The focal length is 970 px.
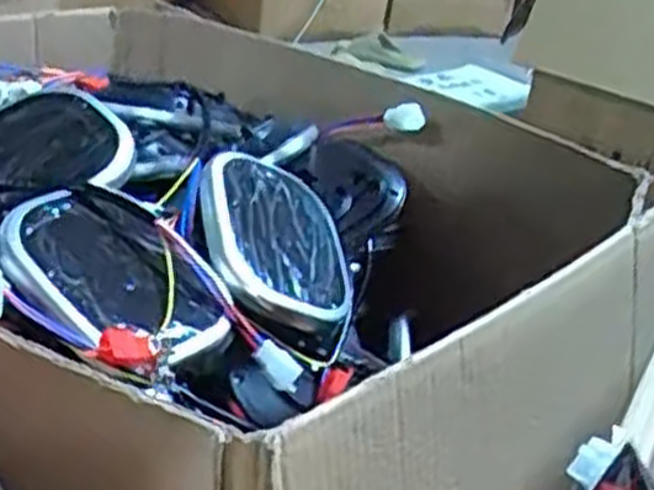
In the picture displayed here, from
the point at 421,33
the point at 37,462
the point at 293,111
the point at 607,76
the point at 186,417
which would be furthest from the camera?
the point at 421,33

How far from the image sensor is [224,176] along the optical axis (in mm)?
689

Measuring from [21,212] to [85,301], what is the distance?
0.083 metres

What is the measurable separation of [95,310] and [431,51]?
7.512 feet

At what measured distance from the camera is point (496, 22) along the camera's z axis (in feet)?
8.525

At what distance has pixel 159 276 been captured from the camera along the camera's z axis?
0.594 m

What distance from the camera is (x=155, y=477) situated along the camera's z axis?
416mm

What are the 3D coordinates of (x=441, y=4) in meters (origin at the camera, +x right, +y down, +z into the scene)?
(0.312, -0.658, 2.673)

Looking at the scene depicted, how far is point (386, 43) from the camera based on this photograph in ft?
9.167

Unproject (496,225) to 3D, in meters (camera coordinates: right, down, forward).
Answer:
(0.163, -0.018, 0.946)

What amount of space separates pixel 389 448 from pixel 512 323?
0.363ft

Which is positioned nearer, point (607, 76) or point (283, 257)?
point (283, 257)

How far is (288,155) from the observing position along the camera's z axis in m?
0.806

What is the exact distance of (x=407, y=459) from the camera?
1.590ft

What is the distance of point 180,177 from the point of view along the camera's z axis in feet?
2.333

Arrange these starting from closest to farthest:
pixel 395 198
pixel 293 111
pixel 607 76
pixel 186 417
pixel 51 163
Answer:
pixel 186 417
pixel 51 163
pixel 395 198
pixel 293 111
pixel 607 76

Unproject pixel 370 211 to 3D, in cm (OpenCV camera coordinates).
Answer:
(3.5, -2.8, 79.6)

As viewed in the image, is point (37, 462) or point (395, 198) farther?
point (395, 198)

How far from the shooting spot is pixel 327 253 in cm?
72.9

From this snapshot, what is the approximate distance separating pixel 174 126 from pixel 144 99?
3.7cm

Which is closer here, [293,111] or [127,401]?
[127,401]

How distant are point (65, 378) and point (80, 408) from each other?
1.5 centimetres

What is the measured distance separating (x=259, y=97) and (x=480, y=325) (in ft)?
1.641
